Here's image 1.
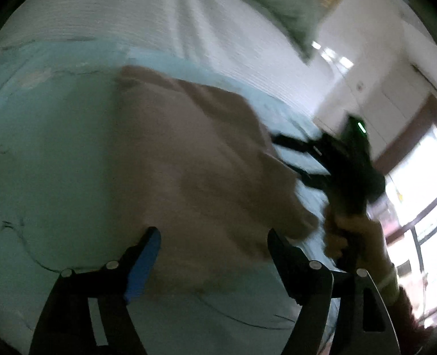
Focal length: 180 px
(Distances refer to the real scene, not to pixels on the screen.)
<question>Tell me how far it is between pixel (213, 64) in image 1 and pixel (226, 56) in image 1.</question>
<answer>50 millimeters</answer>
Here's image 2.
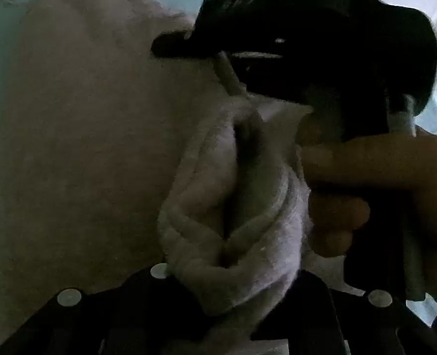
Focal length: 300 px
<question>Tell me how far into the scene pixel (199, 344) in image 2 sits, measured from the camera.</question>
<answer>I'd estimate 86 millimeters.</answer>
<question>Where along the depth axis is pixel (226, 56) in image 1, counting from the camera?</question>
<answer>Its depth is about 428 millimeters.</answer>
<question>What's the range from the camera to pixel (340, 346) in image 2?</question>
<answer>Estimated at 57 millimeters.</answer>
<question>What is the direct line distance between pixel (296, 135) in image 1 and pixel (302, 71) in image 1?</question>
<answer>Approximately 350 millimeters.</answer>
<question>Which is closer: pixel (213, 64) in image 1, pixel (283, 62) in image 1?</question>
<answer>Pixel (213, 64) in image 1 sits closer.</answer>
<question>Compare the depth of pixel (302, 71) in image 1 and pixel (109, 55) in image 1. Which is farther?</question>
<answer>That's pixel (302, 71) in image 1.</answer>
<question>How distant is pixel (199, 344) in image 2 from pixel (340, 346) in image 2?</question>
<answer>It comes to 45 millimeters.</answer>
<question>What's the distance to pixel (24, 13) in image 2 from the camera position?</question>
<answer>It's about 220 millimeters away.</answer>
